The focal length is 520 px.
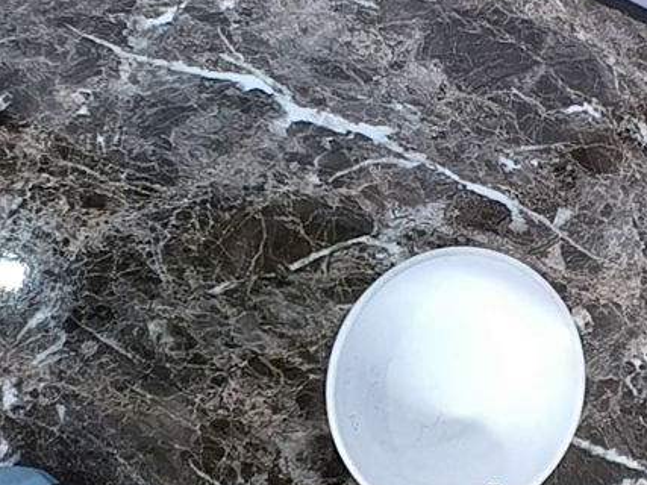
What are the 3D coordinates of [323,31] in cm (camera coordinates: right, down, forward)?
(0.2, -11.8, 27.5)

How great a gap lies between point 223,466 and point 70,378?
0.285ft

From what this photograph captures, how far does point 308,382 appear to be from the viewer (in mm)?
239

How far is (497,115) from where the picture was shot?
27.5 cm

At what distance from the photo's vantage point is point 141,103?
0.843 ft

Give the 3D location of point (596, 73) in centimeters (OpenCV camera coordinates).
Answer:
(17.5, -10.7, 28.9)

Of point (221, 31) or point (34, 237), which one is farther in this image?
point (221, 31)

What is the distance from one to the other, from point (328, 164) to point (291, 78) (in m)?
0.052

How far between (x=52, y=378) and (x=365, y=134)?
0.663ft

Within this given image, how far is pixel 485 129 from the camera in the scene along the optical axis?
0.272 m

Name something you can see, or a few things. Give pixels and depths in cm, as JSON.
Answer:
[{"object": "desk", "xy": [185, 196], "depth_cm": 25.0}, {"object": "white bowl", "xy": [456, 378], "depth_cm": 23.5}]

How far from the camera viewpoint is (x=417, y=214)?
259 millimetres

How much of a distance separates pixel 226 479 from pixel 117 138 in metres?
0.181

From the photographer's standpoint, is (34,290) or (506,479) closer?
(506,479)

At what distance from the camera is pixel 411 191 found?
0.261 metres

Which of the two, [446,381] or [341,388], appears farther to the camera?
[446,381]

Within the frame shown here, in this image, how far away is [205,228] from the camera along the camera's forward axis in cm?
24.8

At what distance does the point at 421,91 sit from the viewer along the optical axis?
0.273m
